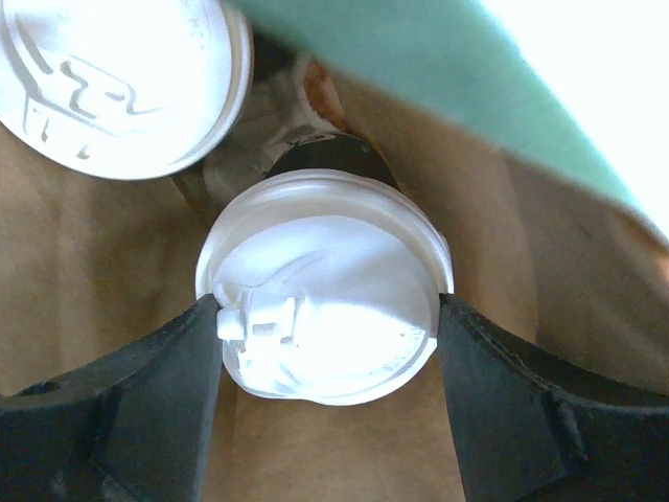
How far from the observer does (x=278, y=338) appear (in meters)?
0.135

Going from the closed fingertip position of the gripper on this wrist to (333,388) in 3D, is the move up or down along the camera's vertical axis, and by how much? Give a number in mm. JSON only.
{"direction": "down", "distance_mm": 27}

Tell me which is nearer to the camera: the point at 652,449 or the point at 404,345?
the point at 652,449

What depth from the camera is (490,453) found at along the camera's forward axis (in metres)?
0.093

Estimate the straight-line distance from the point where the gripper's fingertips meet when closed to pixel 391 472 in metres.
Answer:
0.070

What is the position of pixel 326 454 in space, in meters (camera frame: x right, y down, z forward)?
(-0.003, 0.081, 0.180)

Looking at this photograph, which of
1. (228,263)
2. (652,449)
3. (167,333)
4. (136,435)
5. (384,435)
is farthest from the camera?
(384,435)

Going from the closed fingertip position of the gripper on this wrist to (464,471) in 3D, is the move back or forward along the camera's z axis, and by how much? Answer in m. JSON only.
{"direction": "back", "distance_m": 0.037}

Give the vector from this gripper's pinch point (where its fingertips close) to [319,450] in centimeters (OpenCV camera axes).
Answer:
(-0.5, 6.3, 3.3)

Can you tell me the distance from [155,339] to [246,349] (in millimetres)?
39

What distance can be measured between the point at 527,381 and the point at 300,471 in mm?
129

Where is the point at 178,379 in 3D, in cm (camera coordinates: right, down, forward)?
(-3.3, 2.7, 9.7)

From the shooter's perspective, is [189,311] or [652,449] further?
[189,311]

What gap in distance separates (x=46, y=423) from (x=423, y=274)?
10.0 cm

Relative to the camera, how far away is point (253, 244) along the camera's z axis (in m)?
0.127

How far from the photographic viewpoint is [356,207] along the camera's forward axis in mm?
127

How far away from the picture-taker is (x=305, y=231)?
0.413 feet

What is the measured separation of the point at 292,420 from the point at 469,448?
0.104 m

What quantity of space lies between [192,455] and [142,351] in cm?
3.1

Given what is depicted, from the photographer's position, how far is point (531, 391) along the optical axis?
7.3cm

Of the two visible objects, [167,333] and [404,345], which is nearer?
[167,333]

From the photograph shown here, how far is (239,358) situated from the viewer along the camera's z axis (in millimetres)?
139

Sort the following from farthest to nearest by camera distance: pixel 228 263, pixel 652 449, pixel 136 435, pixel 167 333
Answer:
1. pixel 228 263
2. pixel 167 333
3. pixel 136 435
4. pixel 652 449

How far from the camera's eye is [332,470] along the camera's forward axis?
0.572ft

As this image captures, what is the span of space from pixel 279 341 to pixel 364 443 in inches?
2.74

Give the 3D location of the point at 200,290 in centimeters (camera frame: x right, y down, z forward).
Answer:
(-4.2, 1.2, 14.0)

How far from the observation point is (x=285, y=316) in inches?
5.18
